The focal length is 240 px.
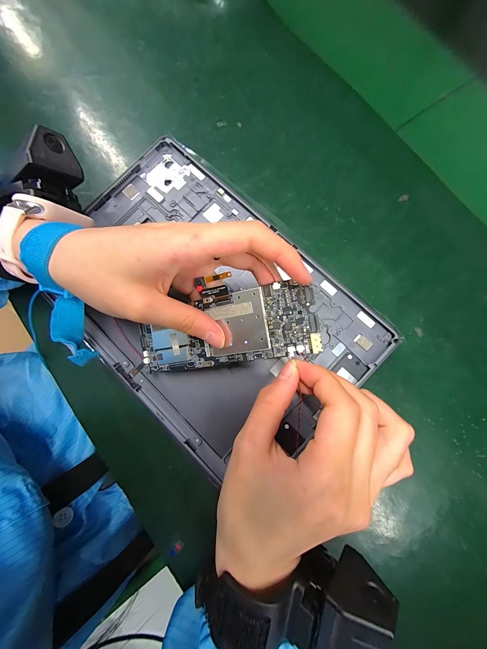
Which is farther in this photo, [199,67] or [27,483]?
[199,67]

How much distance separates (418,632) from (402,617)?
0.057ft

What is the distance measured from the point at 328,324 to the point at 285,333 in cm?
5.8

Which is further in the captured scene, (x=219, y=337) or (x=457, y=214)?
(x=457, y=214)

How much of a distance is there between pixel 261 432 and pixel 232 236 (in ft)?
0.33

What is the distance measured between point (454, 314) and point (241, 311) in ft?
0.64

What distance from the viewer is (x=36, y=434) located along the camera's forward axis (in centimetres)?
29.2

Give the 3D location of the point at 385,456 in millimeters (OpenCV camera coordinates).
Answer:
(71, 66, 122)

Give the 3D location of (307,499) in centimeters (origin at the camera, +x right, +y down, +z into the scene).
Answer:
(2.6, 7.1, 9.9)

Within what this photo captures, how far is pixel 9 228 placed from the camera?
143 mm

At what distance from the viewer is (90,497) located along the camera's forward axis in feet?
0.94

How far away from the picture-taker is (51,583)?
0.813ft

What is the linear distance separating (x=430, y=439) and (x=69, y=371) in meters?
0.31

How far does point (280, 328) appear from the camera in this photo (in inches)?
5.79

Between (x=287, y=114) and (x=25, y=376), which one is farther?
(x=25, y=376)

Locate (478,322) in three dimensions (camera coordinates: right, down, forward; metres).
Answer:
(0.201, -0.002, 0.209)

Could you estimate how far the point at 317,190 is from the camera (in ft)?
0.77

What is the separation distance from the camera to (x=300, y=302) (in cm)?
14.3

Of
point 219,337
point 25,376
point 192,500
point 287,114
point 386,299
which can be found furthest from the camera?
point 25,376

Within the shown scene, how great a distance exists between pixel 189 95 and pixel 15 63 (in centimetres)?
31.0

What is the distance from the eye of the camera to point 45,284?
0.15 metres

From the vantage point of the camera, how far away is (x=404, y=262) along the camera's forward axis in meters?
0.22

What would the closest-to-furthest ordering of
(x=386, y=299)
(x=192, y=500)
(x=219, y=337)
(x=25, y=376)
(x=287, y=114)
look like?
(x=219, y=337)
(x=192, y=500)
(x=386, y=299)
(x=287, y=114)
(x=25, y=376)
